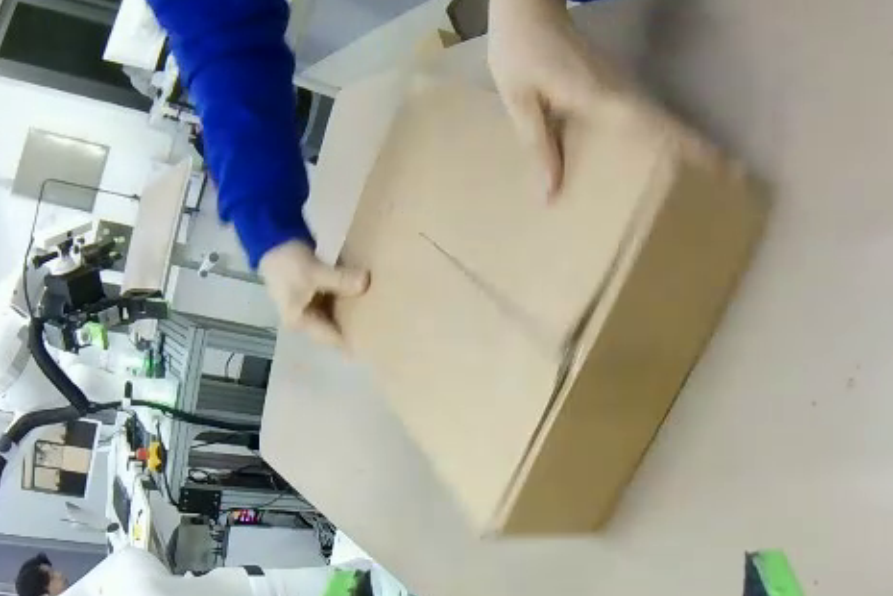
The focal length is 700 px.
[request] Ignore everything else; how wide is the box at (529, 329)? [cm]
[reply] Around 25.2 cm across.
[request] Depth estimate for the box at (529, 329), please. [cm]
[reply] 42.5 cm from the camera.
